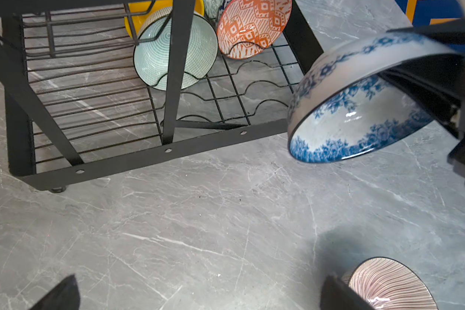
Operator: If you covered the right half of this photo with your hand, would most of the dish rack at pixel <90, 125> still be visible?
Robot: Yes.
Operator: Is the horizontal gap from the blue-and-white floral bowl at pixel <350, 114> to the right edge bigger than half the image width?
Robot: No.
Operator: The blue-and-white floral bowl at pixel <350, 114> gets reached by a sideways scan starting at the image centre if the scan goes which way, left or right?
Robot: Right.
Operator: Between the dish rack at pixel <90, 125> and the image centre, which has the larger pixel x-coordinate, the centre or the object?
Robot: The centre.
